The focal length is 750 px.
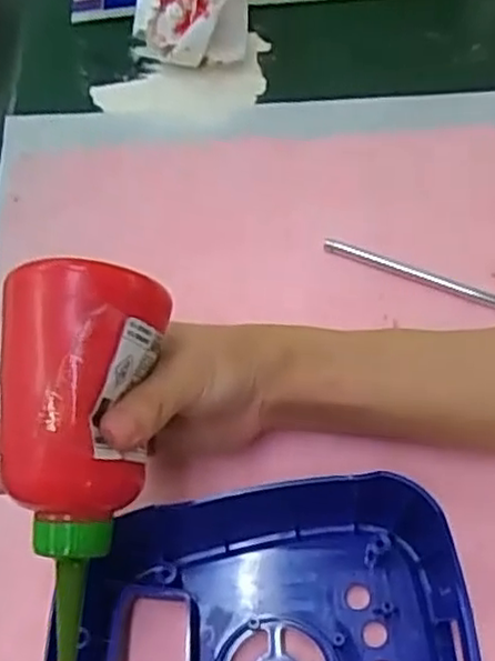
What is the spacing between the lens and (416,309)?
1.422ft

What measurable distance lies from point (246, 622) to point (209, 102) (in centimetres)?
35.2

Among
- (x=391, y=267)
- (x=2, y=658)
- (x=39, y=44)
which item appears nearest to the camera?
(x=2, y=658)

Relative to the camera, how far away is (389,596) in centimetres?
33.5

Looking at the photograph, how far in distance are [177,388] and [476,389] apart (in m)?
0.146

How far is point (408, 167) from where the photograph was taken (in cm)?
49.1

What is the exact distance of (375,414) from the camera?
365 mm

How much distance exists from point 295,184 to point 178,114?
0.348 ft

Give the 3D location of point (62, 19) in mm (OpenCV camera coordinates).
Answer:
(-136, -230, 592)

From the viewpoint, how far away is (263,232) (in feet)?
1.525

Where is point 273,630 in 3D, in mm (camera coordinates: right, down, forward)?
(12, 136, 329)

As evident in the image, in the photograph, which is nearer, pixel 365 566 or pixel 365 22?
pixel 365 566

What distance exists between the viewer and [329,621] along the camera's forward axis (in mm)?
332

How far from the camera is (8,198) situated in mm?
498

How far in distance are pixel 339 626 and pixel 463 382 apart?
0.426ft

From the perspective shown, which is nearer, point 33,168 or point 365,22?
point 33,168

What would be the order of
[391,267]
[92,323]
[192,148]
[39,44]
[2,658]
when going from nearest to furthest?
[92,323] < [2,658] < [391,267] < [192,148] < [39,44]

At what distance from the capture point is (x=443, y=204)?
48.4 centimetres

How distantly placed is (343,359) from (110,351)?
5.15 inches

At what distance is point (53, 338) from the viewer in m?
0.281

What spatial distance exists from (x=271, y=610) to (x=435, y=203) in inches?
11.07

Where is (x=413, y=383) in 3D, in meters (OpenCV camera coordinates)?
(0.081, 0.026, 0.359)
